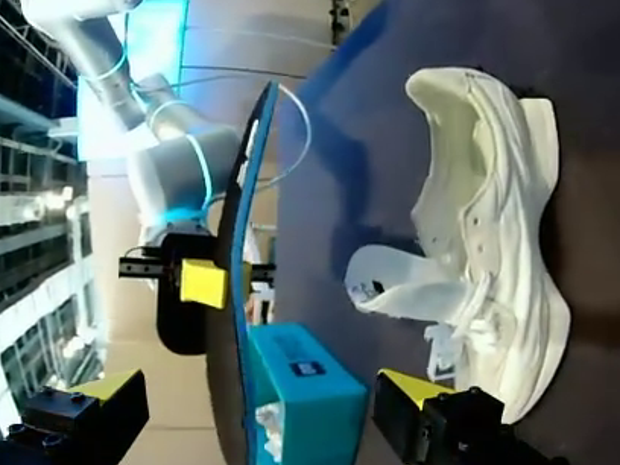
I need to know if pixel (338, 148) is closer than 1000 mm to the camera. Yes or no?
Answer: yes
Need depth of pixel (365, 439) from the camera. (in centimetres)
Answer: 44.9 cm
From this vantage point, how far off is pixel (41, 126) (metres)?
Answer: 4.131 m
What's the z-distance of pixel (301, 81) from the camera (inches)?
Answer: 88.5 in
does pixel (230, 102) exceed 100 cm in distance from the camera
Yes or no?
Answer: yes
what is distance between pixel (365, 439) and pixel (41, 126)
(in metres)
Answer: 6.581 m
